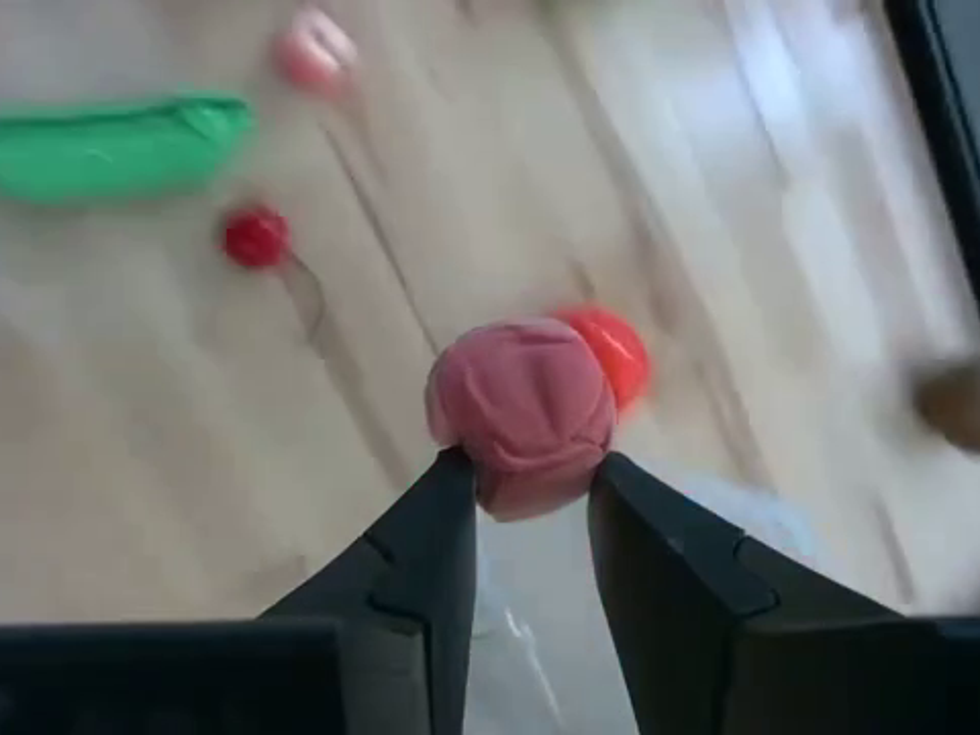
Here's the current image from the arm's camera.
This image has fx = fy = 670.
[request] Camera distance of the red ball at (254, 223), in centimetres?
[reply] 24.7
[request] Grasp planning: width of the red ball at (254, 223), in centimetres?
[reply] 2.3
